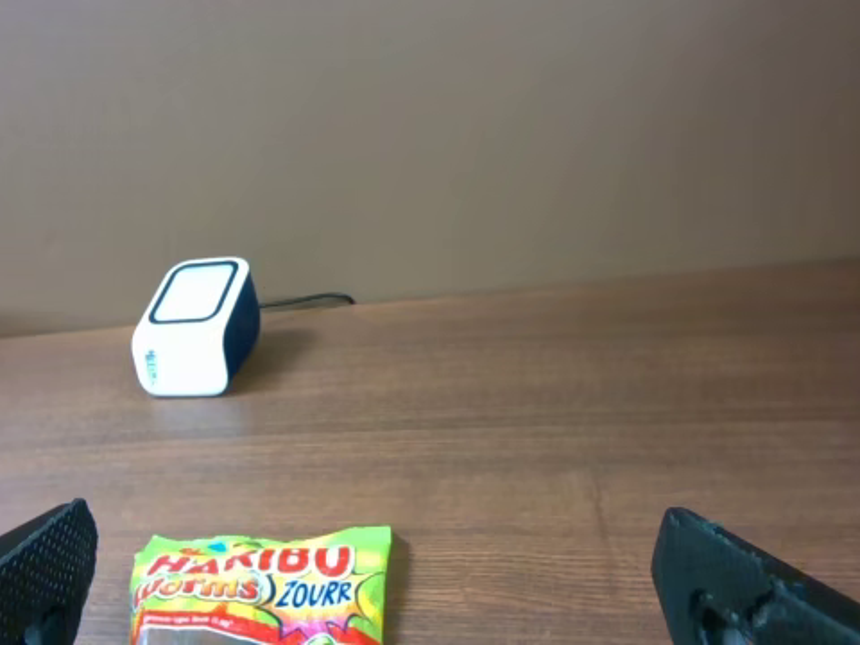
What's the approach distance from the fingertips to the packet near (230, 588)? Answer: 12.7 centimetres
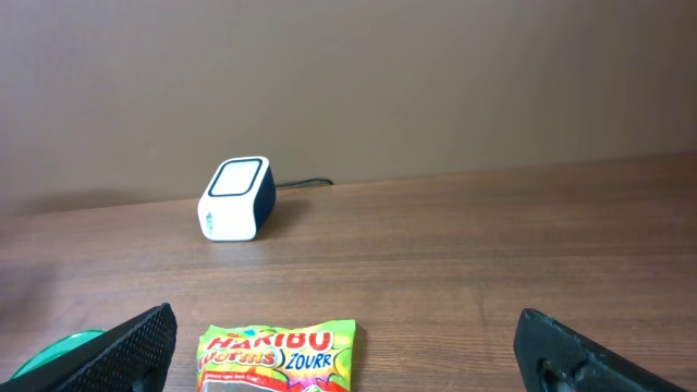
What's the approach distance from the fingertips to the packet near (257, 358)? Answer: 12.6 centimetres
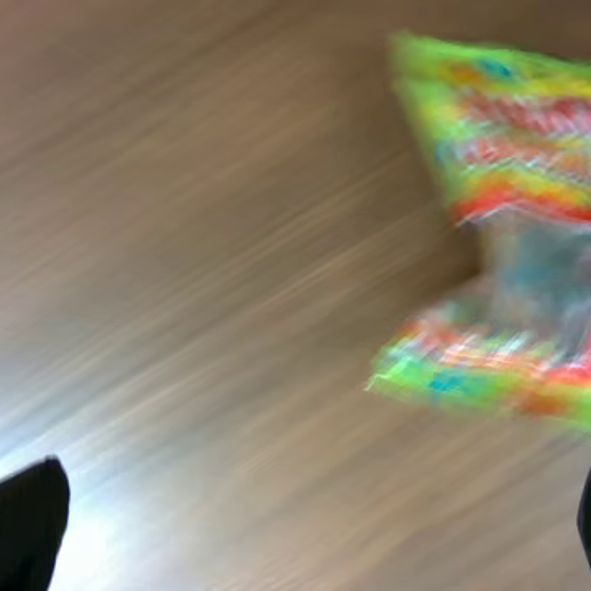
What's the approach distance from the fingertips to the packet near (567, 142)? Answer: 18.2 centimetres
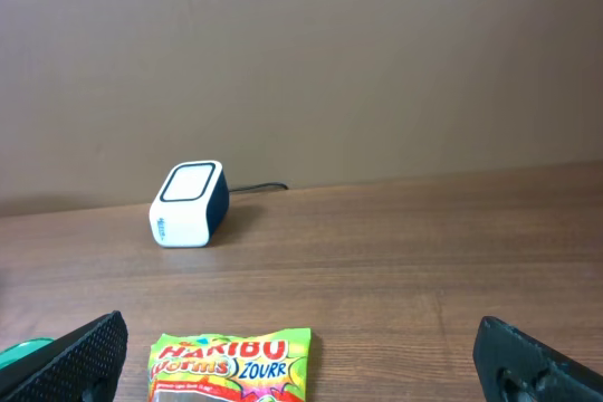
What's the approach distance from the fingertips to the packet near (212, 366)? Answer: 12.7 centimetres
